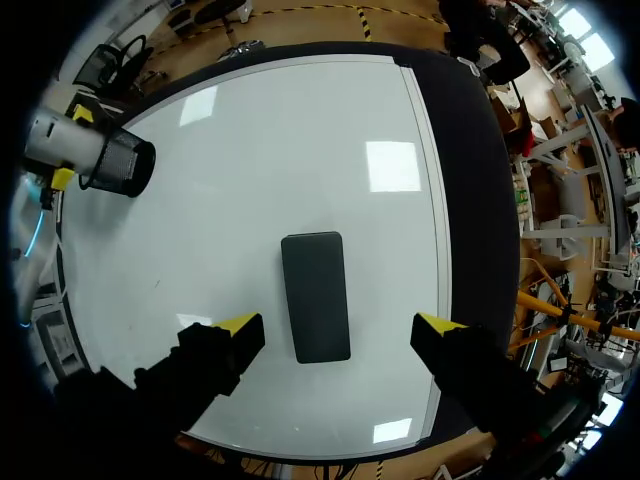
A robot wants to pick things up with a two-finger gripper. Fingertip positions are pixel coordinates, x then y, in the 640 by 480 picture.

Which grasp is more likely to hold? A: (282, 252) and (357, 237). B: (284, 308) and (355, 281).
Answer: B

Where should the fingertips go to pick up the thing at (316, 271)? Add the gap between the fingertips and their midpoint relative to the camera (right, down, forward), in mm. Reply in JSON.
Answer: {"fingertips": [[281, 297], [356, 291]], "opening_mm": 69, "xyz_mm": [-13, 49, 187]}

